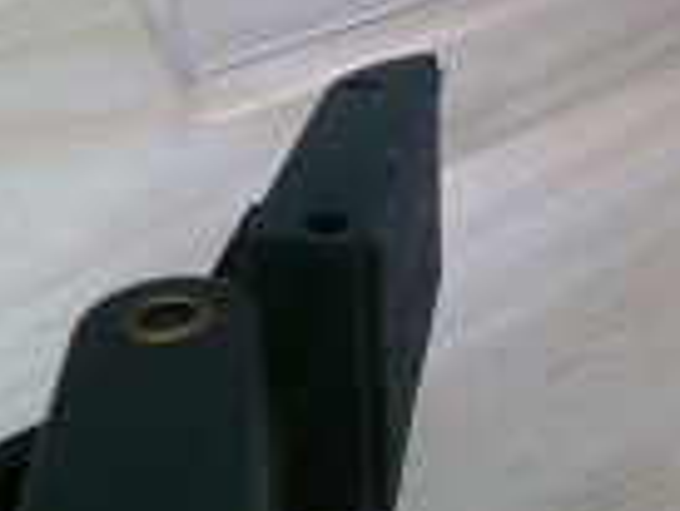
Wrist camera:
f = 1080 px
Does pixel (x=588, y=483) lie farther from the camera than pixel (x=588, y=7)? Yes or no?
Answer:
No
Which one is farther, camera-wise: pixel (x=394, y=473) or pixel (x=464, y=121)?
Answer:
pixel (x=464, y=121)
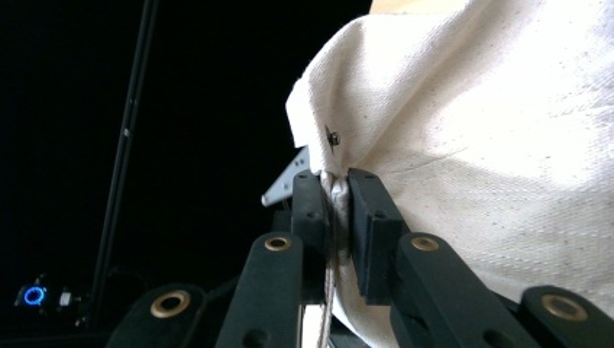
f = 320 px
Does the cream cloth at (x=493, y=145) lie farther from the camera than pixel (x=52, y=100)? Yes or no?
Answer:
No
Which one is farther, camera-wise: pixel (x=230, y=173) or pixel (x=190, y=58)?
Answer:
pixel (x=230, y=173)
